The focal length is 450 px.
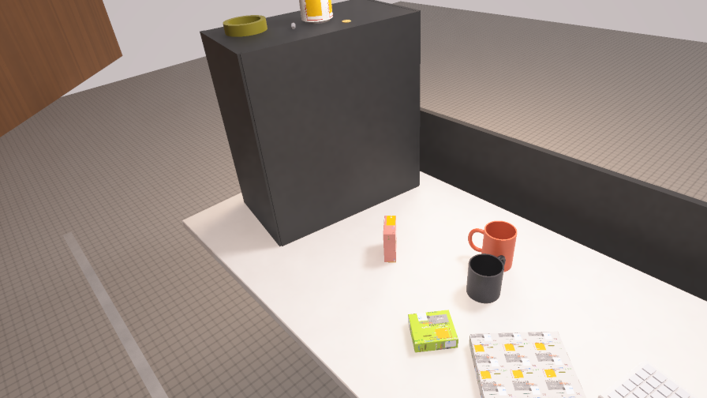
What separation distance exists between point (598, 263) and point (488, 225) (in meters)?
0.269

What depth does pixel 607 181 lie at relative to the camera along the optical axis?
1087 mm

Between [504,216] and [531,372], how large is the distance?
19.63 inches

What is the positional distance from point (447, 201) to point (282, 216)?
0.476 m

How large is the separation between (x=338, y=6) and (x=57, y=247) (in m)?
1.960

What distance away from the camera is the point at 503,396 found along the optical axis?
765 mm

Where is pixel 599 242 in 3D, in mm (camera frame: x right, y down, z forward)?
(641, 114, 1176)

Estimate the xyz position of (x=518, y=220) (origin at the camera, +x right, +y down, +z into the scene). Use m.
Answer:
(0.438, 0.057, 1.195)

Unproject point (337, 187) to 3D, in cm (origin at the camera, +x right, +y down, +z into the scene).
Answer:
(-4.3, -3.0, 119.4)

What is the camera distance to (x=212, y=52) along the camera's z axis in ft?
3.456

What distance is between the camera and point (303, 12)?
1.051m

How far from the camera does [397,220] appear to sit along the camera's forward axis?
4.054 ft

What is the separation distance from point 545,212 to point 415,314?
56.8 cm

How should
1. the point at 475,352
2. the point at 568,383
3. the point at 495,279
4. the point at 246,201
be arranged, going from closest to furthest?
the point at 568,383, the point at 475,352, the point at 495,279, the point at 246,201

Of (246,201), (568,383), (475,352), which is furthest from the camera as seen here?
(246,201)

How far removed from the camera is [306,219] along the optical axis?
1.185 metres

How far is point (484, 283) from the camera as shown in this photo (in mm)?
938

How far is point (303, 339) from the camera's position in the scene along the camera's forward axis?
0.929 m

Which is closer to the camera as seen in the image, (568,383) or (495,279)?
(568,383)

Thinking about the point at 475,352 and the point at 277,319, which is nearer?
the point at 475,352

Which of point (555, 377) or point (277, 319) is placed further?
point (277, 319)

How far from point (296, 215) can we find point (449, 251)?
1.302 feet

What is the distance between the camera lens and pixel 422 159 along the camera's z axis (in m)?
1.560
